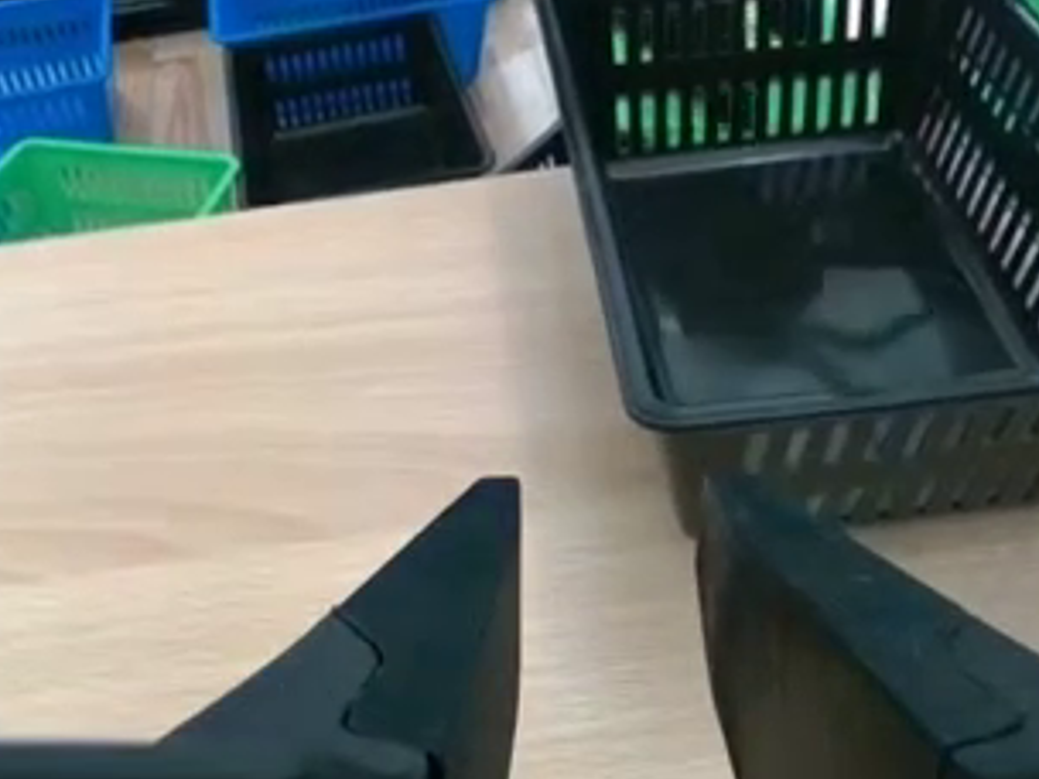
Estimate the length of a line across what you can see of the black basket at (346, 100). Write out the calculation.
Physical size ≈ 12.4 cm
Edges: (238, 128), (464, 93)
Size in pixels = √((464 - 238)² + (128 - 93)²) = 229 px
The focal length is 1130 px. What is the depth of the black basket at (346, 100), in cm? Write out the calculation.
Distance from the camera = focal length × physical size / size in pixels = 1130 × 12.4 / 229 = 61.2 cm
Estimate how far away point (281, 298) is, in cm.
33.2
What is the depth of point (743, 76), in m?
0.360
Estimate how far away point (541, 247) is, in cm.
33.8
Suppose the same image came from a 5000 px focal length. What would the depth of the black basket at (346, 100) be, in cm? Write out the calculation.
Distance from the camera = focal length × physical size / size in pixels = 5000 × 12.4 / 229 = 270.7 cm
